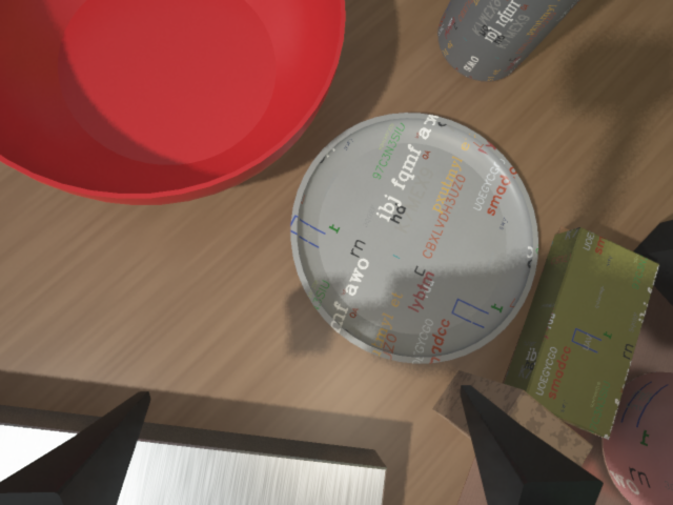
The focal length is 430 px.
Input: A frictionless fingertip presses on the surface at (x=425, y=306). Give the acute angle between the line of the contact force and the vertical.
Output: 0°.
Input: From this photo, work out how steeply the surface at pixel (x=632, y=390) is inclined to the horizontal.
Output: 90°.
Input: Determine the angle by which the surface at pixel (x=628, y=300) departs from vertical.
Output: 90°.
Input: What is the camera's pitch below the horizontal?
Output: 79°.
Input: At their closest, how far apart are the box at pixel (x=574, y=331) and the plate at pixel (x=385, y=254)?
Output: 8 mm.
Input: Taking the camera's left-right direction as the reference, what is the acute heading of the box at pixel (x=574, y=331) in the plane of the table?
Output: 66°.
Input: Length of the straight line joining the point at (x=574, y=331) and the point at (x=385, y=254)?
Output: 100 mm.
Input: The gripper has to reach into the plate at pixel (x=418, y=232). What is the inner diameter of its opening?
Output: 126 mm.
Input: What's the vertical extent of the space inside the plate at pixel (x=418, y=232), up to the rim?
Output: 7 mm.
